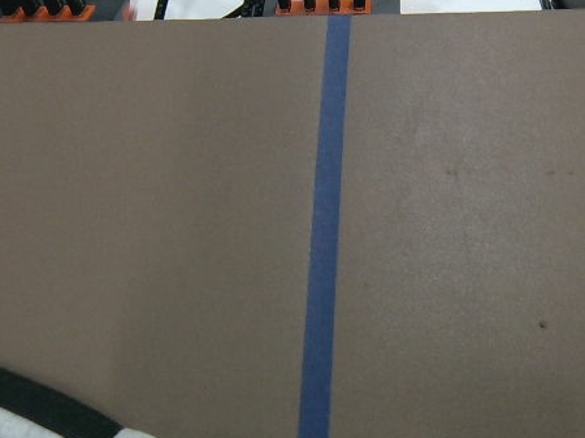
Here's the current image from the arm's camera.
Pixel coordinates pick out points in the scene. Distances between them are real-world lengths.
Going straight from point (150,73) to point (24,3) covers 16 cm.
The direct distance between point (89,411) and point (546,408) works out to 15 cm.
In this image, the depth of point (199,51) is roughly 27 cm.
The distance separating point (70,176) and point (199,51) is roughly 8 cm.
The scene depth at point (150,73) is 27 cm.
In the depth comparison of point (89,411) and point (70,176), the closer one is point (89,411).
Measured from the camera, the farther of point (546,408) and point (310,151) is point (310,151).
